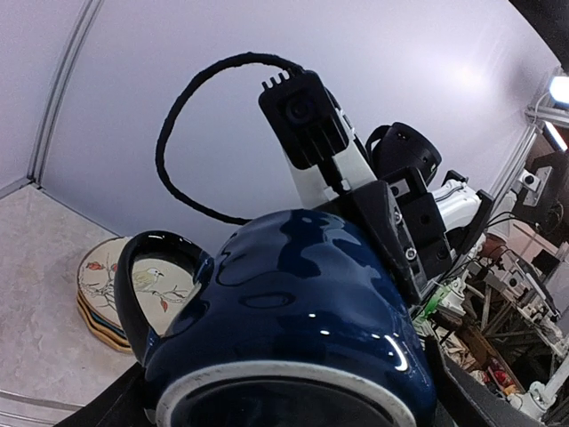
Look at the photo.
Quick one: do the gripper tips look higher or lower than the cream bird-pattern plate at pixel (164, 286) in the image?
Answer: Lower
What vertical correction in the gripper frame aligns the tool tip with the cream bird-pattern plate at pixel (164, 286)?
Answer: 219 mm down
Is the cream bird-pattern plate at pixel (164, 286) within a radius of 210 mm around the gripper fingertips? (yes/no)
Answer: No
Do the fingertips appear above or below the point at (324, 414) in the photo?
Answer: Above
